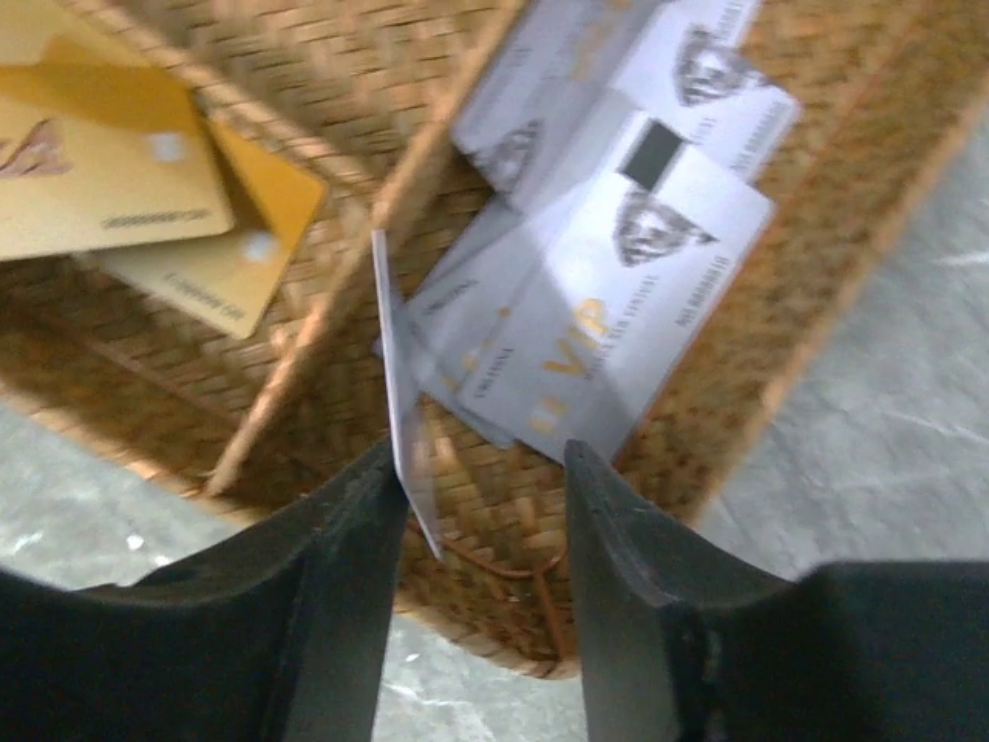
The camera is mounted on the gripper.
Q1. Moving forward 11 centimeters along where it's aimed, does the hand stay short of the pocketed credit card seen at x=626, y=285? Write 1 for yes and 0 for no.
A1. 0

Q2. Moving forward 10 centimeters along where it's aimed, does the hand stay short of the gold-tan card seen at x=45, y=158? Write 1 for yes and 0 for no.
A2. 0

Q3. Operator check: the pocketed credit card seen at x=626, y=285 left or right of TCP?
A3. From what I can see, right.

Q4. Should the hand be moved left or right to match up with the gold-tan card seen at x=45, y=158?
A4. For the gold-tan card seen at x=45, y=158, it's left.

